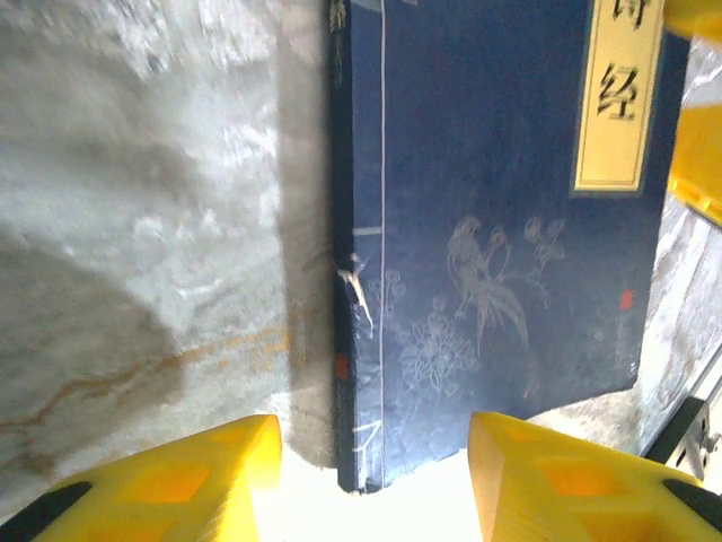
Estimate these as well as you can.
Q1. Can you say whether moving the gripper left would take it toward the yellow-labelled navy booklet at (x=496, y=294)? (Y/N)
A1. N

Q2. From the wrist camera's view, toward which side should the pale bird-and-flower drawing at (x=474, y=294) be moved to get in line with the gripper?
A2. left

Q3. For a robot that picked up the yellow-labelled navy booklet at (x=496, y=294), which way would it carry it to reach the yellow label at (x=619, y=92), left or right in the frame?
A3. right

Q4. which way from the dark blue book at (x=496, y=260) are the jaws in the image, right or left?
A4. left

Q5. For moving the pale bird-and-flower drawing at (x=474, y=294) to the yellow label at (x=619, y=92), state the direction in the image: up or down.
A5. up

